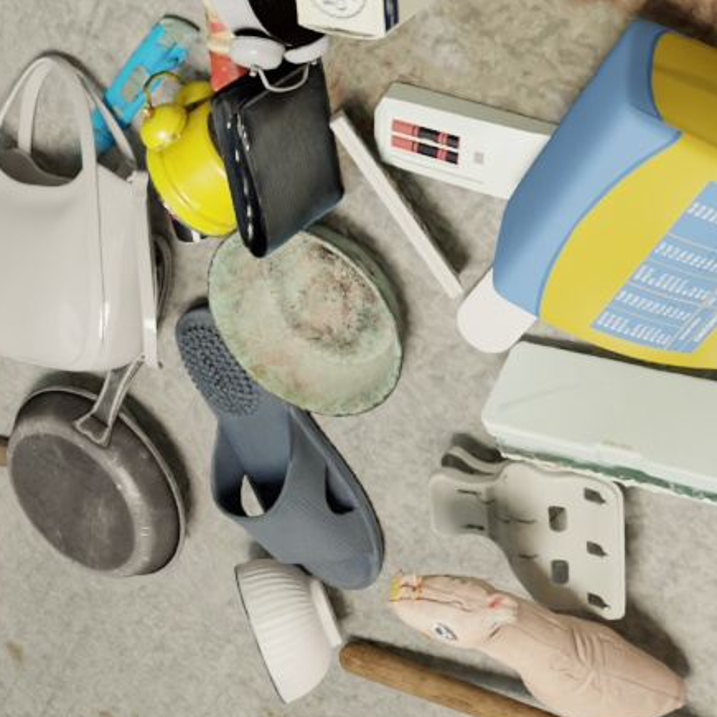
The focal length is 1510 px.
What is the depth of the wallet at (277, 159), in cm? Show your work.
Edge pixels: (241, 77), (286, 243)
Actual span: about 11.0 cm
Span in the image = sqrt((286 - 241)^2 + (243 - 77)^2) = 172 px
Distance = focal length * actual span / span in the image = 1510 * 11.0 / 172 = 96.6 cm
